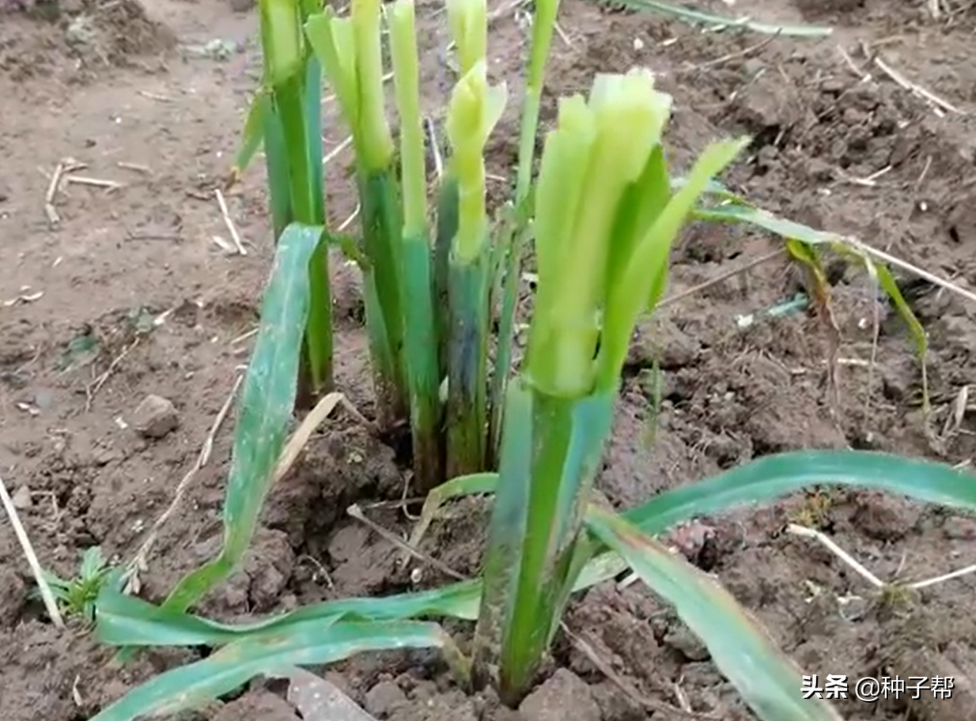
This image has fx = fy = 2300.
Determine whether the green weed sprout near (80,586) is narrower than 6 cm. Yep
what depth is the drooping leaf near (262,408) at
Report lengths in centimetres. 88 cm.
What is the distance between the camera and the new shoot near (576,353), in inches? About 32 in.
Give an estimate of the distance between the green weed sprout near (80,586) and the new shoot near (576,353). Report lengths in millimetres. Around 314 mm.
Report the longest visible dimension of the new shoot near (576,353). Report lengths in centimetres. 22 cm, roughly.
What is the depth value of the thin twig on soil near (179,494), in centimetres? 104 cm, roughly.
